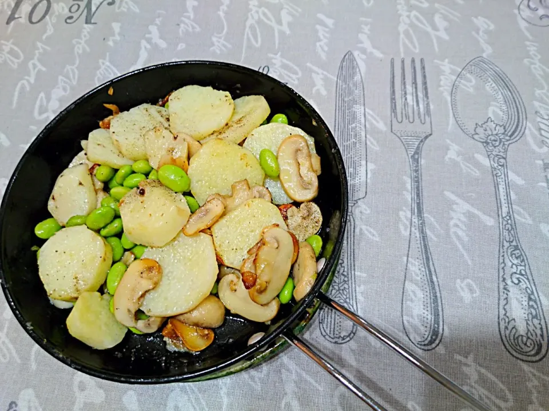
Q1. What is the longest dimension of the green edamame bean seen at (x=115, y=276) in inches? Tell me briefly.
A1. 0.8 in, roughly.

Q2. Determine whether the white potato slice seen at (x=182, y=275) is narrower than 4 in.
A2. Yes.

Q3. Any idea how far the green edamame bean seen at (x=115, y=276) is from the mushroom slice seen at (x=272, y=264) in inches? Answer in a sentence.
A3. The distance is about 3.9 in.

